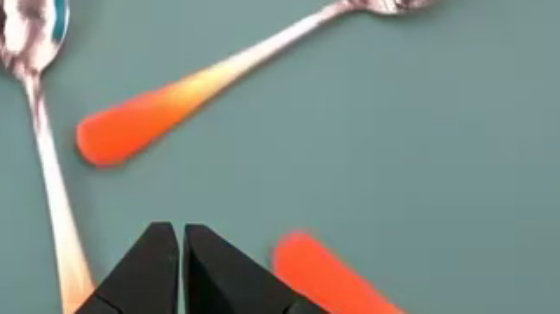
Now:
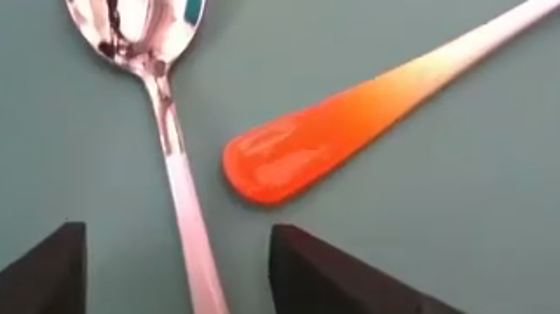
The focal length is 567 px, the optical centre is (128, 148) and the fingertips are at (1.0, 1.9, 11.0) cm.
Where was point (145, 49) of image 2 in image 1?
[23, 59]
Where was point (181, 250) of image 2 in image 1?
[47, 201]
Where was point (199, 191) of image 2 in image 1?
[60, 158]
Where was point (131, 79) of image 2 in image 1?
[13, 80]
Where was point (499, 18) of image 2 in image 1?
[260, 45]
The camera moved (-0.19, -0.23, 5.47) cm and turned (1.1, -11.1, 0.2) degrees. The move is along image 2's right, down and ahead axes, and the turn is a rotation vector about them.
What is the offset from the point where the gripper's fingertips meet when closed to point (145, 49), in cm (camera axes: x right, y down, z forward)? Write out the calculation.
In image 1: (23, 59)
Lens distortion: small
With the camera's turn undone = (23, 59) rotated by (-1.1, 11.1, -0.2) degrees = (134, 72)
Parallax in y = 72 − 49 = 23 px
Pixels from centre = 72 − 148 = -76 px
Depth = (focal length × move down − pixels from centre × move ahead) ÷ parallax = (567 × (-0.23) − (-76) × 5.47) ÷ 23 = (-130.41 − (-415.72)) ÷ 23 = 285.31 ÷ 23 = 12.4 cm
Right of the camera = (x − centre x) × depth ÷ focal length = (145 − 128) × 12.4 ÷ 567 = 0.4 cm
Down from the camera = (y − centre y) × depth ÷ focal length = (49 − 148) × 12.4 ÷ 567 = -2.2 cm
From the fingertips = (right, down, depth) − fingertips = (0.4, -2.2, 12.4) − (1.0, 1.9, 11.0) = (-0.6, -4.1, 1.4) cm
Between the fingers? no
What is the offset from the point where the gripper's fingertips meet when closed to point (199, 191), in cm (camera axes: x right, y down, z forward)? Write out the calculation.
In image 1: (60, 158)
Lens distortion: small
With the camera's turn undone = (60, 158) rotated by (-1.1, 11.1, -0.2) degrees = (170, 169)
Parallax in x = 170 − 199 = -29 px
Pixels from centre = 170 − 128 = 42 px
Depth = (focal length × move right − pixels from centre × move ahead) ÷ parallax = (567 × (-0.19) − 42 × 5.47) ÷ (-29) = (-107.73 − 229.74) ÷ (-29) = -337.47 ÷ (-29) = 11.6 cm
Right of the camera = (x − centre x) × depth ÷ focal length = (199 − 128) × 11.6 ÷ 567 = 1.5 cm
Down from the camera = (y − centre y) × depth ÷ focal length = (191 − 148) × 11.6 ÷ 567 = 0.9 cm
From the fingertips = (right, down, depth) − fingertips = (1.5, 0.9, 11.6) − (1.0, 1.9, 11.0) = (0.5, -1.0, 0.6) cm
Between the fingers? maybe
